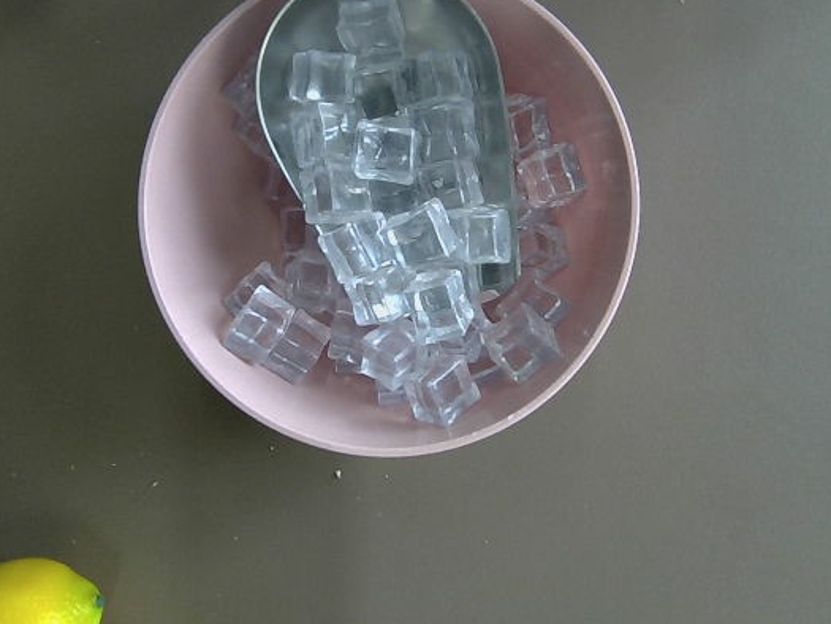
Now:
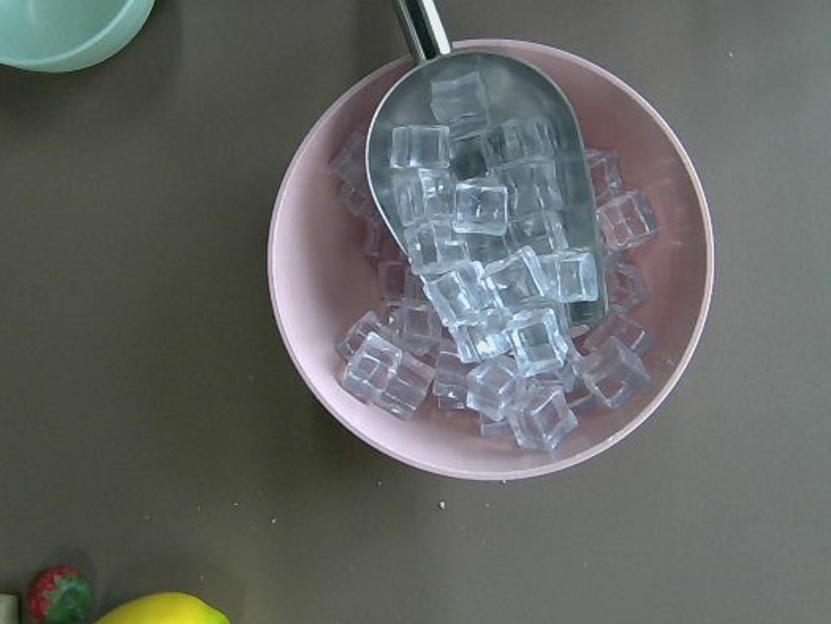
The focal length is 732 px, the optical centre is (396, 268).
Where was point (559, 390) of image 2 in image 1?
[462, 360]
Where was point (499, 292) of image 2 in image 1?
[401, 248]
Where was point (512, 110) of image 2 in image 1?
[431, 41]
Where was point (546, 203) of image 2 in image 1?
[461, 151]
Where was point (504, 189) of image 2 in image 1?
[412, 132]
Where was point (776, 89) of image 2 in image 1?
[726, 42]
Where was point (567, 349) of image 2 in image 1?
[473, 315]
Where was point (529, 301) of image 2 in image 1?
[435, 260]
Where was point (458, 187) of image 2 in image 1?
[361, 127]
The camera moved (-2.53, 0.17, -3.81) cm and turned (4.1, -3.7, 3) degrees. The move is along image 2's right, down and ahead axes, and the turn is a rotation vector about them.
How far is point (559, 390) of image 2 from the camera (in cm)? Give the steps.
Same point in image 1: (462, 360)
Lens distortion: small
Without the rotation = (462, 360) rotated by (-4.1, 3.7, -3) degrees = (517, 410)
Disparity in x = 517 − 559 = -42 px
Pixels from centre = 517 − 396 = 121 px
Depth = (focal length × move right − pixels from centre × move ahead) / disparity = (732 × (-2.53) − 121 × (-3.81)) / (-42) = (-1851.96 − (-461.01)) / (-42) = -1390.95 / (-42) = 33.1 cm
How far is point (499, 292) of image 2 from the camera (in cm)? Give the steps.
Same point in image 1: (401, 248)
Lens distortion: small
Without the rotation = (401, 248) rotated by (-4.1, 3.7, -3) degrees = (449, 299)
Disparity in x = 449 − 499 = -50 px
Pixels from centre = 449 − 396 = 53 px
Depth = (focal length × move right − pixels from centre × move ahead) / disparity = (732 × (-2.53) − 53 × (-3.81)) / (-50) = (-1851.96 − (-201.93)) / (-50) = -1650.03 / (-50) = 33.0 cm
